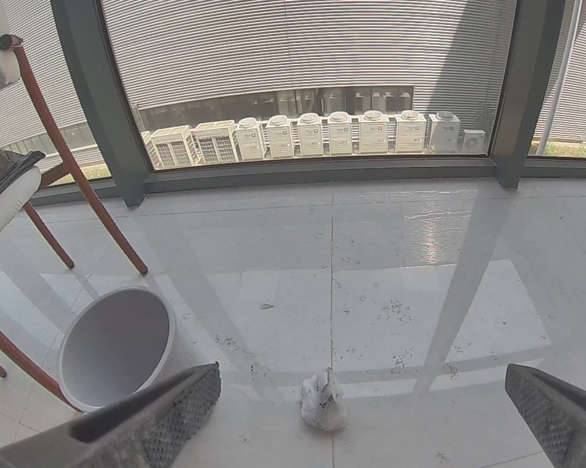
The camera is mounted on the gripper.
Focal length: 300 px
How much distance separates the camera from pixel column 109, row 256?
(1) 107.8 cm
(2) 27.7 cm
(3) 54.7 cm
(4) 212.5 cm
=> 1
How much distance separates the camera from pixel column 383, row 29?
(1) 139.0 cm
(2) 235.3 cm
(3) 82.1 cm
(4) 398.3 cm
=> 3
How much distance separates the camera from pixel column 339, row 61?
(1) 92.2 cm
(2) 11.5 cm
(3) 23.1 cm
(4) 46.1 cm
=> 1
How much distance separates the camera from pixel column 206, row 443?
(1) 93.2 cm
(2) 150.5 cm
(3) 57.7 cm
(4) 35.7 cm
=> 3
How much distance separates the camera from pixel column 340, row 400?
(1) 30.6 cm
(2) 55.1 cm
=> 2
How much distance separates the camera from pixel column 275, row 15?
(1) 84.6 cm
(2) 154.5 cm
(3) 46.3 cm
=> 1
